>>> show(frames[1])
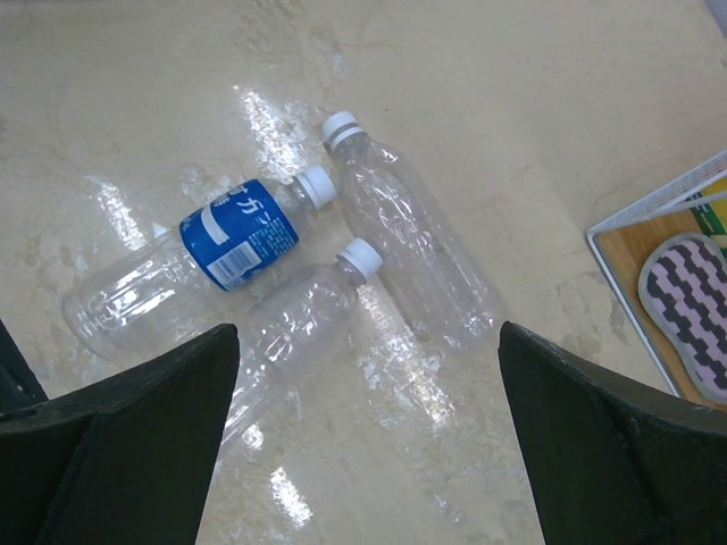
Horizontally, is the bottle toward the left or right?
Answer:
Left
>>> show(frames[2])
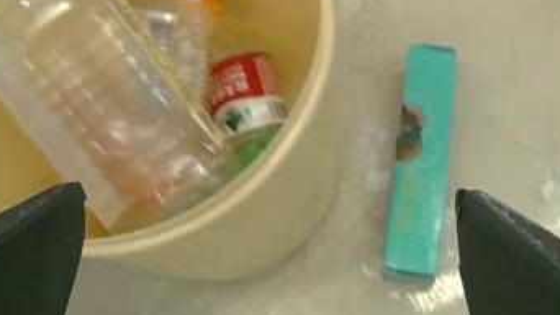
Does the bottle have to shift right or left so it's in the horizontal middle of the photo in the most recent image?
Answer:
Right
